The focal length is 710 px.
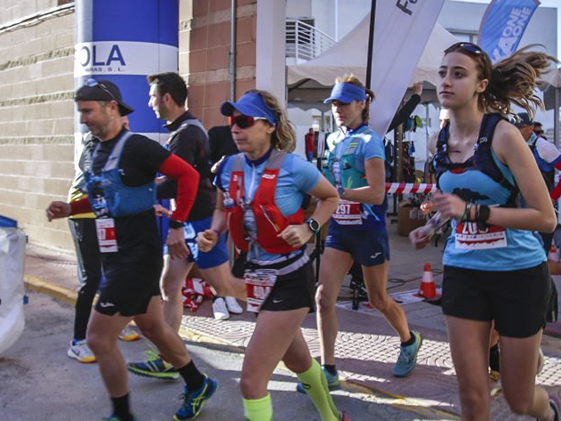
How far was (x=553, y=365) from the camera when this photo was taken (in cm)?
533

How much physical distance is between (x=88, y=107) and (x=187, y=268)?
192 cm

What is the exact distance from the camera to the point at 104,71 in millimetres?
7400

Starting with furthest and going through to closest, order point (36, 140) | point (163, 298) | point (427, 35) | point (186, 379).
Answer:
1. point (36, 140)
2. point (427, 35)
3. point (163, 298)
4. point (186, 379)

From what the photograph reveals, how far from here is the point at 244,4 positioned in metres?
7.79

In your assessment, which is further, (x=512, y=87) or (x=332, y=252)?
(x=332, y=252)

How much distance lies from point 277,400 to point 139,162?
1818 millimetres

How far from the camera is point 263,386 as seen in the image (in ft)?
10.6

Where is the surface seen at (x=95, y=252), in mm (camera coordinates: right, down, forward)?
(-1474, 333, 5568)

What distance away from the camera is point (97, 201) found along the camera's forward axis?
13.1 ft

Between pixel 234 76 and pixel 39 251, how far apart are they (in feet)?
15.8

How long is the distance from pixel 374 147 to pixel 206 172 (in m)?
1.49

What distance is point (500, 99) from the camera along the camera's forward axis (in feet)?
10.7

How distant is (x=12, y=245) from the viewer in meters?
5.45

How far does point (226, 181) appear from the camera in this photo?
359 centimetres

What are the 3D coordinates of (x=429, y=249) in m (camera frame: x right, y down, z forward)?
(2.42, 0.64, 11.74)

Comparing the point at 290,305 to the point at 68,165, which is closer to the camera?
the point at 290,305

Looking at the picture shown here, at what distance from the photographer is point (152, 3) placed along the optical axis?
25.2ft

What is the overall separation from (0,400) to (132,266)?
1.61 m

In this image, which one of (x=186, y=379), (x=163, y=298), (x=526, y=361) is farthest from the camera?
(x=163, y=298)

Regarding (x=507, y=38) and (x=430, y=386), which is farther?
(x=507, y=38)

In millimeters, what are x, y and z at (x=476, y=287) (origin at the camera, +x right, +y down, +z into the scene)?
(818, 324, 3029)

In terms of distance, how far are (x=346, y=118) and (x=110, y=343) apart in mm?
2192
